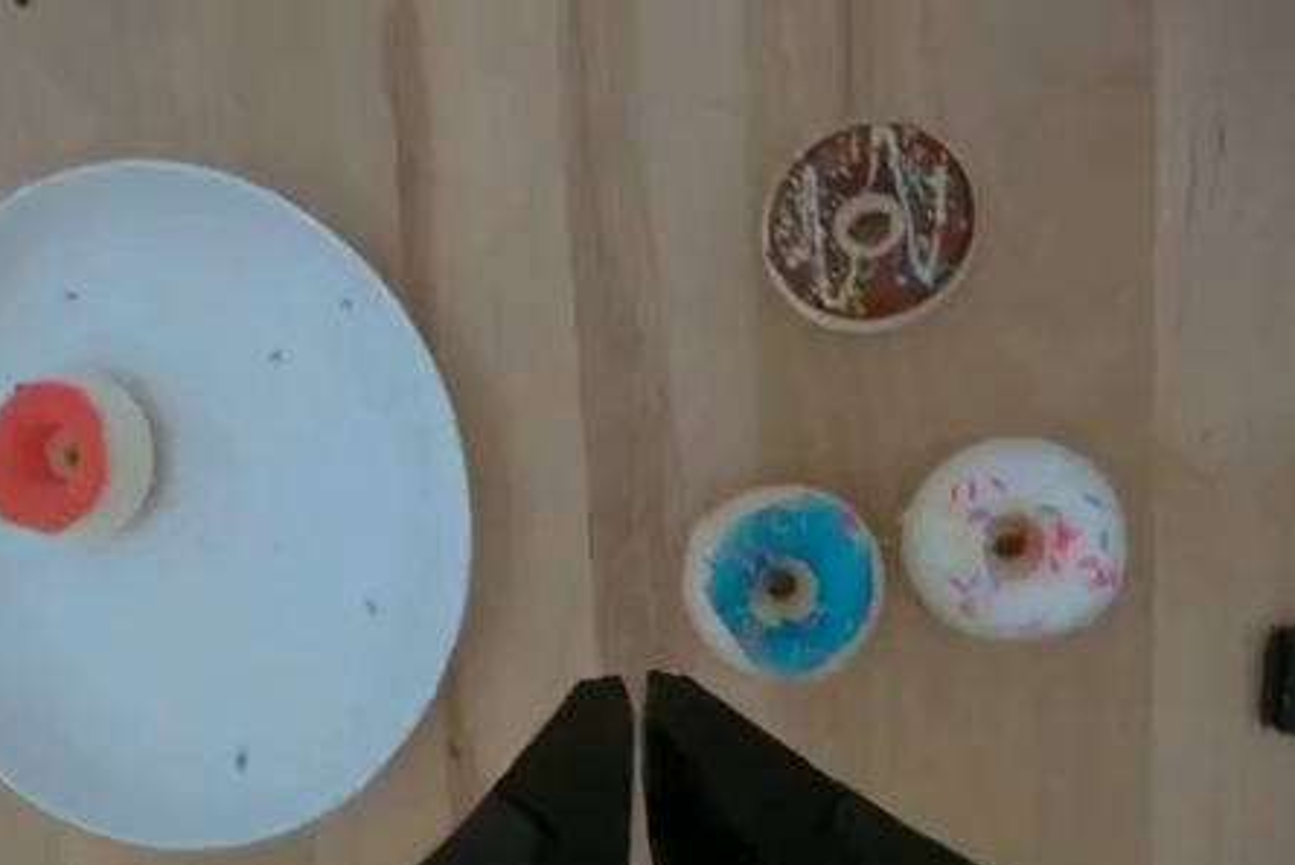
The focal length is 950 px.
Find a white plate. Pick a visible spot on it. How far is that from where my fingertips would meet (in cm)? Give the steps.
Where the fingertips would meet: pixel (624, 698), depth ≈ 11.0 cm
White plate: pixel (269, 321), depth ≈ 26.6 cm
Forward = object depth - fingertip depth = 26.6 - 11.0 = 15.6 cm
Right of the fingertips ≈ -8.6 cm
Down from the fingertips ≈ -7.9 cm
Straight-line distance = sqrt(forward^2 + right^2 + down^2) = sqrt(15.6^2 + (-8.6)^2 + (-7.9)^2) = 19.5 cm
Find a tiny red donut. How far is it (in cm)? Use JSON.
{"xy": [65, 458], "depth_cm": 27.0}
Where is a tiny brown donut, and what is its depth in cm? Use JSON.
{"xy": [871, 228], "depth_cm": 22.1}
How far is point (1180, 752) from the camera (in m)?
0.240
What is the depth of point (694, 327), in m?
0.250
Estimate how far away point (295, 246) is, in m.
0.256
